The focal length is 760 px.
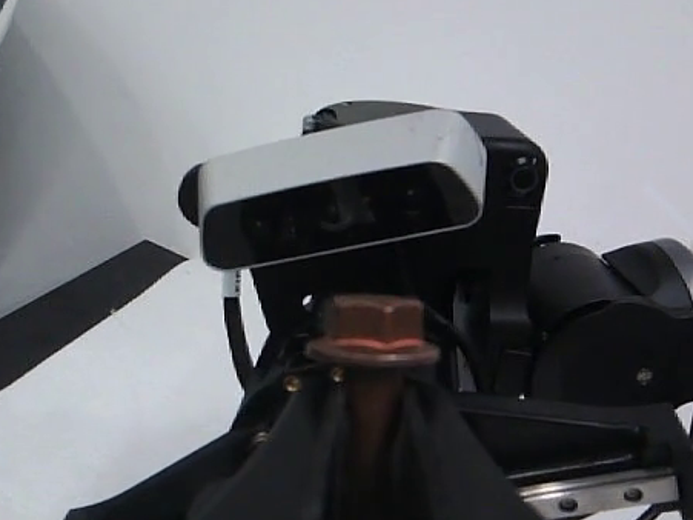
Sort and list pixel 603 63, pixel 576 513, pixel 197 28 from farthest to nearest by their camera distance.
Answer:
1. pixel 197 28
2. pixel 603 63
3. pixel 576 513

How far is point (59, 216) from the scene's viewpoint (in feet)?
2.48

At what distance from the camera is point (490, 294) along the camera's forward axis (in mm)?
221

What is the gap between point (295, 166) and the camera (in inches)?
7.12

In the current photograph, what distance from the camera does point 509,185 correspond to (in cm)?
21.4

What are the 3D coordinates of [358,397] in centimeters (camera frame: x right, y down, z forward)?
(0.2, 1.9, 10.5)

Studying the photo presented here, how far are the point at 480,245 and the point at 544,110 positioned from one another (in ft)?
1.38

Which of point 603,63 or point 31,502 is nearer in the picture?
point 31,502

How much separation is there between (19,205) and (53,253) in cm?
5.7

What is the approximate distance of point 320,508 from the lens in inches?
3.31

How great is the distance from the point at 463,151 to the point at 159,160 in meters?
0.58

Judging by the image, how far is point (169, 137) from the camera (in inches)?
27.69

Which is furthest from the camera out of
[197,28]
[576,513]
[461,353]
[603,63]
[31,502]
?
[197,28]

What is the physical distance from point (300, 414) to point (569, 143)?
0.55 meters

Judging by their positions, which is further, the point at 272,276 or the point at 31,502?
the point at 31,502

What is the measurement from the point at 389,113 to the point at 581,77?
44.5cm

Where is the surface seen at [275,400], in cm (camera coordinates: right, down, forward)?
(-1.8, 3.5, 19.0)

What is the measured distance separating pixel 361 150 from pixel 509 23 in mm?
459

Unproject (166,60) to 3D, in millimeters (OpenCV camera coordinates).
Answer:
(-161, -178, 678)

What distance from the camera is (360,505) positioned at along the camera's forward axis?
10.7cm

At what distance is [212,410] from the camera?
543mm

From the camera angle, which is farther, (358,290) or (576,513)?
(358,290)

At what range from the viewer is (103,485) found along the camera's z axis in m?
0.44
